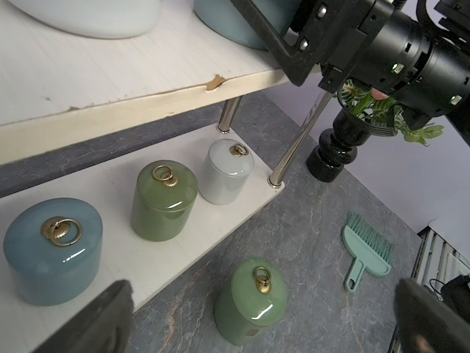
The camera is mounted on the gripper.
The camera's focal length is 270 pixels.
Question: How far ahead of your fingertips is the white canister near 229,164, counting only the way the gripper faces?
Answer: 27.7 centimeters.

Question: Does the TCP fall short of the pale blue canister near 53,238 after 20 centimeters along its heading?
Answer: No.

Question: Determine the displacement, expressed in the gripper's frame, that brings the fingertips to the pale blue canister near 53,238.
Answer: Left: 18.2 centimeters, then down: 9.1 centimeters, then forward: 11.5 centimeters.

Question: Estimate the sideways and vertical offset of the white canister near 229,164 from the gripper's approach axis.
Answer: Left: 4.2 centimeters, then down: 11.8 centimeters.

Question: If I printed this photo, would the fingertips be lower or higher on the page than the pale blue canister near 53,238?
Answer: Lower.

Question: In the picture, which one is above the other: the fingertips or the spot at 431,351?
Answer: The fingertips.

